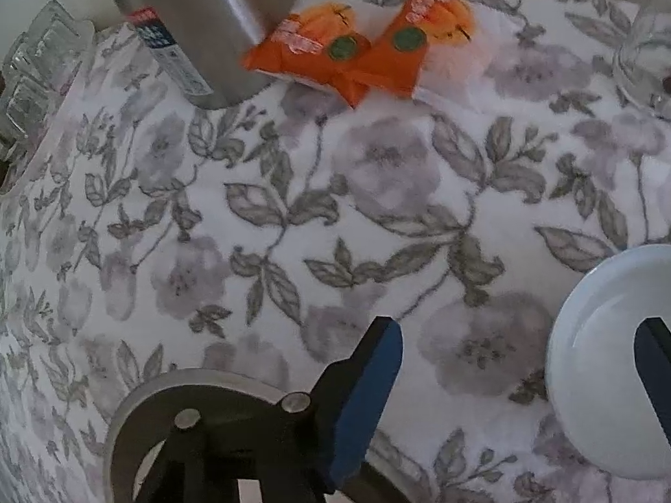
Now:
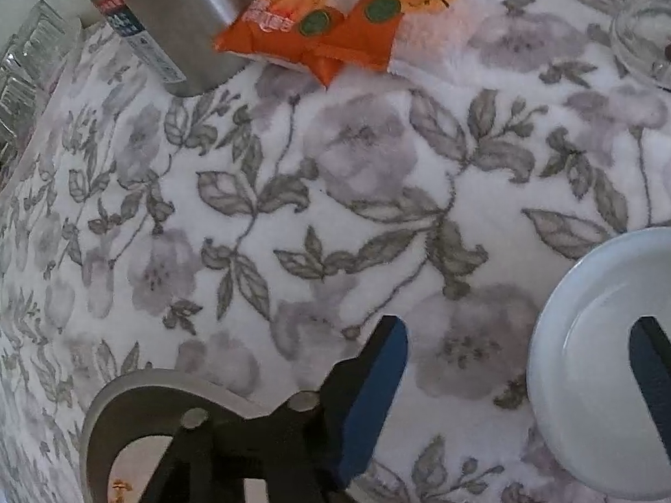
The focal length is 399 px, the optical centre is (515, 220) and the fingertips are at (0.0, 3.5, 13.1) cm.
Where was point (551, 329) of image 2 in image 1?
[564, 333]
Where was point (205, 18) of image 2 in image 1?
[234, 36]
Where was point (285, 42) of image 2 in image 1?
[314, 64]
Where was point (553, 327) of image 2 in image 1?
[565, 331]
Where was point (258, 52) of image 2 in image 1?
[286, 72]
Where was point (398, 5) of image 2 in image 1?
[423, 36]
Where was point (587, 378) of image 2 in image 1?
[596, 377]
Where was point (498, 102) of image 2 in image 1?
[513, 128]
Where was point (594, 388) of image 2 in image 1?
[599, 382]
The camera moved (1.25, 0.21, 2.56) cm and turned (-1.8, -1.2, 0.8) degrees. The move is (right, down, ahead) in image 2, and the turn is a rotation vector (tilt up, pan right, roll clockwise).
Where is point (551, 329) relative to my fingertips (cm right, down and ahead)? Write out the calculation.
Match in image 1: (564, 333)
Lens distortion: small
Without the rotation = (564, 333) rotated by (1.8, 1.2, -0.8) degrees = (574, 319)
Parallax in x = 574 - 551 = 23 px
Pixels from centre = 574 - 515 = 59 px
Depth = (focal length * move right - pixels from centre * move ahead) / parallax = (399 * 1.25 - 59 * 2.56) / 23 = (498.75 - 151.04) / 23 = 347.71 / 23 = 15.1 cm
Right of the camera: about 1.4 cm
Down from the camera: about 4.3 cm
Offset = (right, down, depth) - fingertips = (1.4, 4.3, 15.1) - (0.0, 3.5, 13.1) = (1.4, 0.8, 2.0) cm
Between the fingers? no
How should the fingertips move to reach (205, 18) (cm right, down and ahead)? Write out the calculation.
Match in image 1: (234, 36)
Lens distortion: too large to triangulate
Depth by eye: about 17.2 cm
Right of the camera: about -19.8 cm
Down from the camera: about -12.9 cm
Offset = (right, down, depth) - fingertips = (-19.8, -12.9, 17.2) - (0.0, 3.5, 13.1) = (-19.8, -16.4, 4.1) cm
Between the fingers? no
